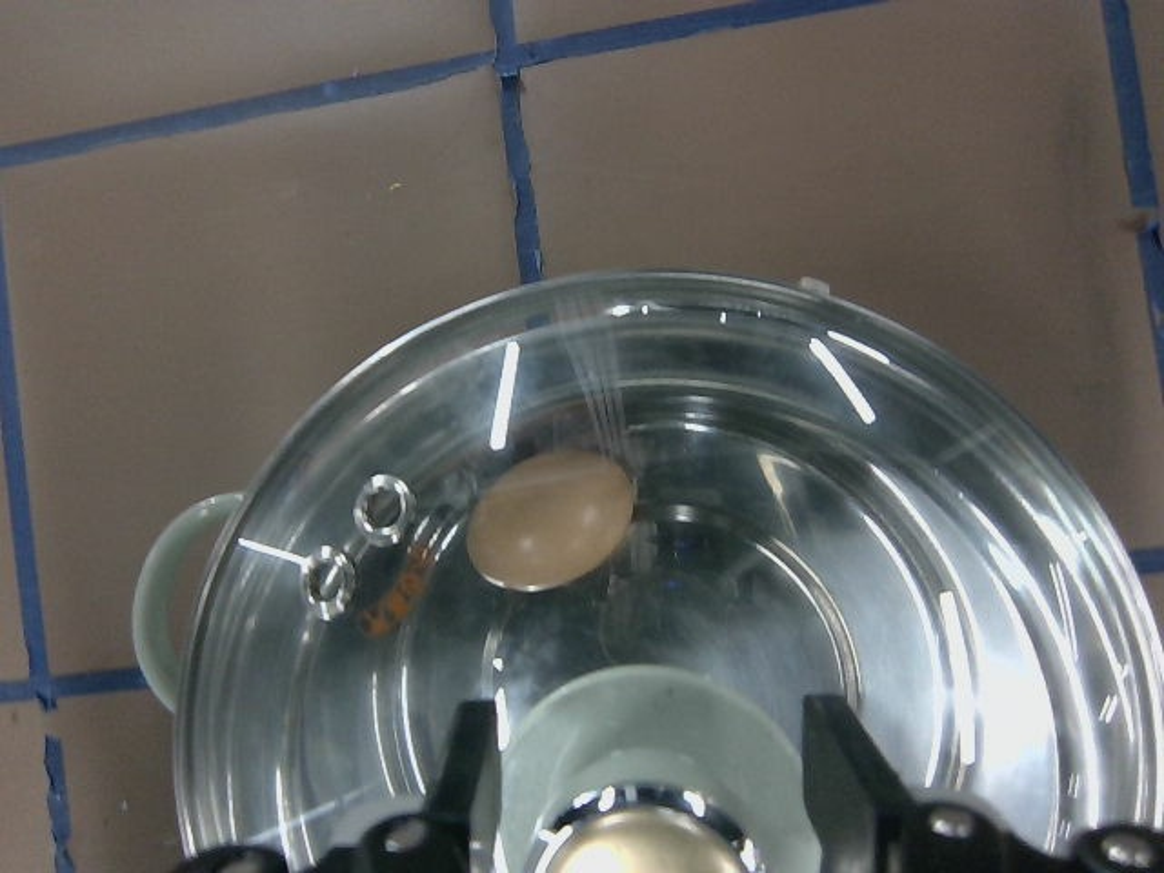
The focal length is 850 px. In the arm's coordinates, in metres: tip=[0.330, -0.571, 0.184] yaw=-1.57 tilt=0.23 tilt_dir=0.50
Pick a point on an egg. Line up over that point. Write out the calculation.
Egg: pixel (551, 517)
Going straight down, the gripper lands at: (655, 698)
Error right in the image ≈ -0.035 m
Error up in the image ≈ 0.042 m
Image right, in the arm's axes = (cos(yaw), sin(yaw)) = (cos(-1.57), sin(-1.57)) = (0.001, -1.000)
Image up, in the arm's axes = (-sin(yaw), cos(yaw)) = (1.000, 0.001)
Move = error right · image right + error up · image up = -0.035 · (0.001, -1.000) + 0.042 · (1.000, 0.001) = (0.042, 0.035) m
New position = tip + move = (0.330, -0.571) + (0.042, 0.035) = (0.372, -0.536) m
Length of the move = √(0.042² + 0.035²) = 0.055 m
Lined up already (within 0.02 m)? 0.055 ≥ 0.02, so no
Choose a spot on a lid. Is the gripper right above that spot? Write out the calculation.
Lid: pixel (873, 510)
Going straight down, the gripper lands at: (655, 698)
Error right in the image ≈ 0.065 m
Error up in the image ≈ 0.042 m
Image right, in the arm's axes = (cos(yaw), sin(yaw)) = (cos(-1.57), sin(-1.57)) = (0.001, -1.000)
Image up, in the arm's axes = (-sin(yaw), cos(yaw)) = (1.000, 0.001)
Move = error right · image right + error up · image up = 0.065 · (0.001, -1.000) + 0.042 · (1.000, 0.001) = (0.042, -0.065) m
New position = tip + move = (0.330, -0.571) + (0.042, -0.065) = (0.372, -0.636) m
Length of the move = √(0.042² + (-0.065)²) = 0.077 m
Lined up (within 0.02 m)? 0.077 ≥ 0.02, so no
